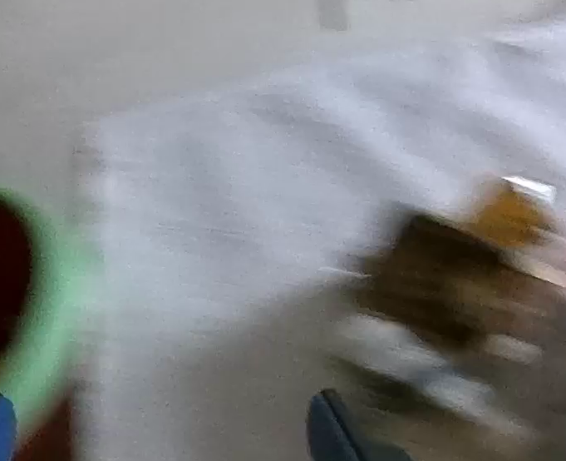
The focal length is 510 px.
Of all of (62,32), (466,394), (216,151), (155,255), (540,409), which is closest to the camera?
(466,394)

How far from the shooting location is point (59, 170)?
54.5cm

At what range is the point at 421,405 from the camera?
0.205 meters

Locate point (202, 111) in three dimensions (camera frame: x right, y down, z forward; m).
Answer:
(-0.060, -0.093, 0.385)

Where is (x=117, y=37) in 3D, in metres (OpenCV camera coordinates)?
(-0.168, -0.210, 0.501)

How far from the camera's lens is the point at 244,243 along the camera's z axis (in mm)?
303

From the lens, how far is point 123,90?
0.542m

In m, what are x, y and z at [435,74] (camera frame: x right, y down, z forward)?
(0.128, -0.125, 0.391)

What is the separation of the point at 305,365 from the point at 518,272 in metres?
0.114

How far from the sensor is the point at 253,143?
0.357 metres

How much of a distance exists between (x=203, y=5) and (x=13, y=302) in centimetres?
38.9

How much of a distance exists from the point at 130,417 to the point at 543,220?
0.249 m

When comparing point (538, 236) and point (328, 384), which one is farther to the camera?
point (538, 236)

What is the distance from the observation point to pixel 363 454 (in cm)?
8.9

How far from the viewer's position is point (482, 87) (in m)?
0.377

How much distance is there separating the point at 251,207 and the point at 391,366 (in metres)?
0.151

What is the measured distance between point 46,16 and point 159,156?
0.223m

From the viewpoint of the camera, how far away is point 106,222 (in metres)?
0.319

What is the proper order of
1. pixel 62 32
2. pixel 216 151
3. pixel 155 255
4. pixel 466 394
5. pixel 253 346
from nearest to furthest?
pixel 466 394 < pixel 253 346 < pixel 155 255 < pixel 216 151 < pixel 62 32

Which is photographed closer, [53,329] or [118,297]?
[53,329]

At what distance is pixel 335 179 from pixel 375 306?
4.97 inches

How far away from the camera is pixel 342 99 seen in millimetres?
380
